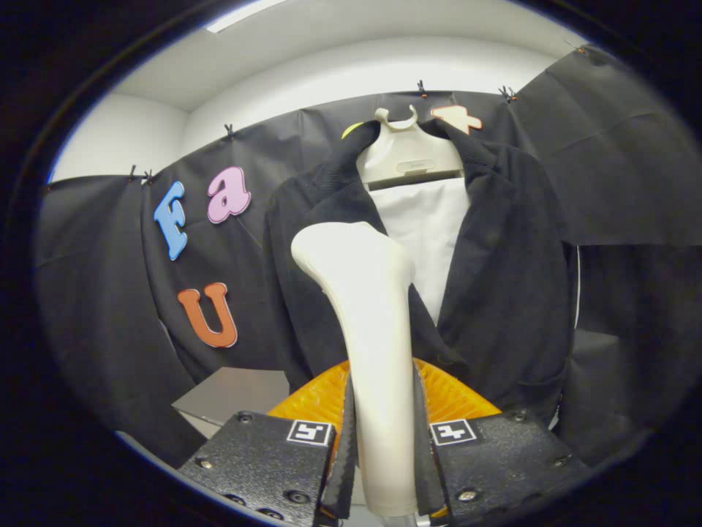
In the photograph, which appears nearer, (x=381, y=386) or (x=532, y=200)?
(x=381, y=386)

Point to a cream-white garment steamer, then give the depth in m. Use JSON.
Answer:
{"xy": [369, 329], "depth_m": 0.118}

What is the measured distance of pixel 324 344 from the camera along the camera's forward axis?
0.264 metres

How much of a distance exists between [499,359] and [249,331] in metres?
0.809

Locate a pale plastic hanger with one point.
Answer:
[408,157]

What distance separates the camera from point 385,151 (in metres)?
0.286

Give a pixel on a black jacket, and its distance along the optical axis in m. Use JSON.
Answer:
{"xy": [504, 279], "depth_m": 0.232}

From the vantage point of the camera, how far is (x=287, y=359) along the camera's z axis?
12.91 inches

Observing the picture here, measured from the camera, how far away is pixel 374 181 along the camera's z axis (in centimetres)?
28.4

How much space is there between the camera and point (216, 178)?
753mm

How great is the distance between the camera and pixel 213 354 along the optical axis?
0.813 metres

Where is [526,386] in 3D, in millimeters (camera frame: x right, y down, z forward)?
(226, 193, 206)

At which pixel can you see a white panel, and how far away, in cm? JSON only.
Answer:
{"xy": [428, 227], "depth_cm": 26.2}

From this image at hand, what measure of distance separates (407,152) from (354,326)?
0.892 ft

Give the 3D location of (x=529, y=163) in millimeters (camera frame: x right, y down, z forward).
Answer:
(255, -175, 241)

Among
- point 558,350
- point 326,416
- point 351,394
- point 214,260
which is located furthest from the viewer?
point 214,260

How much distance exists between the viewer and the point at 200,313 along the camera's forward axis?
2.621ft

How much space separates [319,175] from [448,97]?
888 millimetres

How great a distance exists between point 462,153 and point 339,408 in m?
0.322

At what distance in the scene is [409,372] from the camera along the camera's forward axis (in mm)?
109

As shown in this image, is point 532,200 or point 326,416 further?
point 532,200
